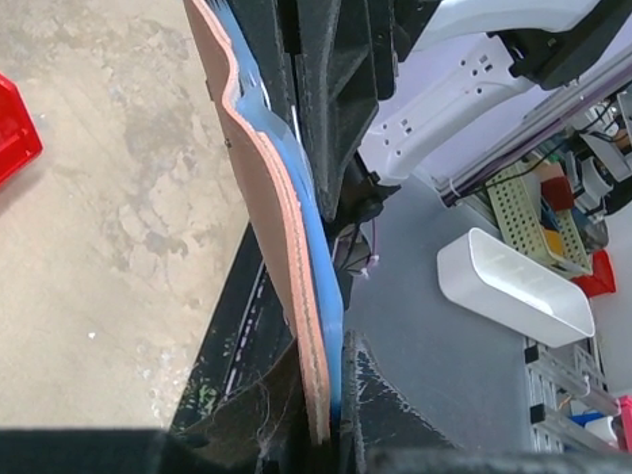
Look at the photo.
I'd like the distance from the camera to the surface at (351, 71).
18.7 cm.

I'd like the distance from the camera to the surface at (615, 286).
309.4 cm.

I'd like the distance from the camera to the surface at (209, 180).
66.2 cm.

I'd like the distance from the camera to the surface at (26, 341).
44.9 cm.

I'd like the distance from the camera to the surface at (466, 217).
101.5 cm.

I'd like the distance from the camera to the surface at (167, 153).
64.3 cm.

